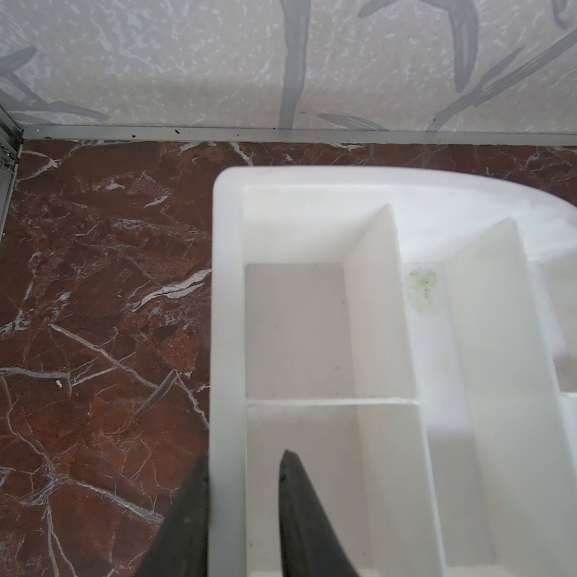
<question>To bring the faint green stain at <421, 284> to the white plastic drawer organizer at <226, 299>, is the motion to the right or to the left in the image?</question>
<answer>left</answer>
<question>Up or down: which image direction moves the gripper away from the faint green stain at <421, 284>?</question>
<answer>down</answer>
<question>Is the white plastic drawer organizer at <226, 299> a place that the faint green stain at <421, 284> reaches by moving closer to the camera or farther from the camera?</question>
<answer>closer</answer>
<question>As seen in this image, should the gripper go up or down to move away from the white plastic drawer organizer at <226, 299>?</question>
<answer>down</answer>
